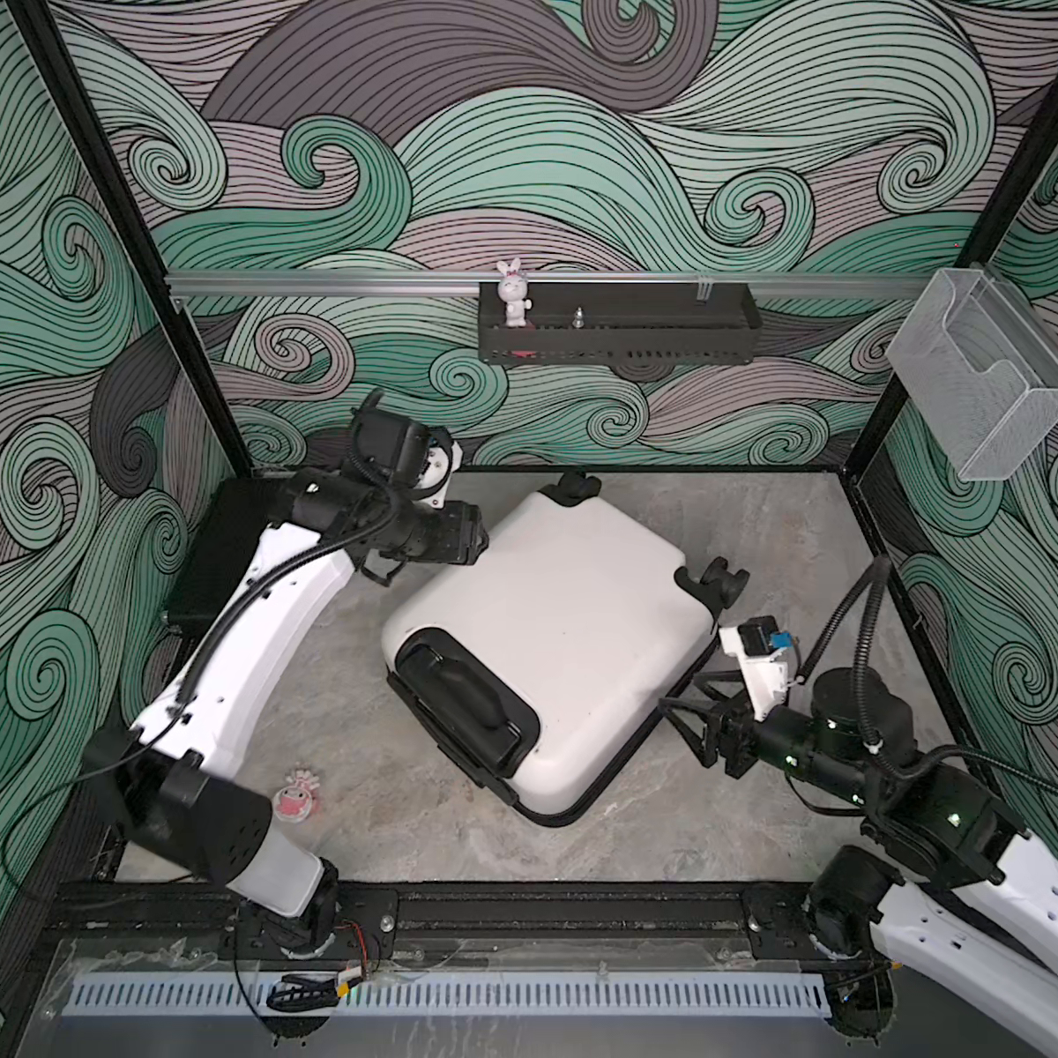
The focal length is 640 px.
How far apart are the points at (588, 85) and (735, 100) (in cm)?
18.8
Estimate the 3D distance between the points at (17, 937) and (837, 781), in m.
0.882
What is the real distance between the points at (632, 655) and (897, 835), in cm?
30.5
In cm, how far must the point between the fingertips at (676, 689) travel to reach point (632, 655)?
6.7
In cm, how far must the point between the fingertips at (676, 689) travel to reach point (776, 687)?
11.7
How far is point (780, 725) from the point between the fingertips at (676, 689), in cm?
12.4
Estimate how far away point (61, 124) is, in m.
0.790
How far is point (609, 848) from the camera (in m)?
0.807
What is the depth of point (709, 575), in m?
0.830
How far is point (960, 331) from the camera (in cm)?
94.8
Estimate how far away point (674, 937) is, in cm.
74.4
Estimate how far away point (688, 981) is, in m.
0.714
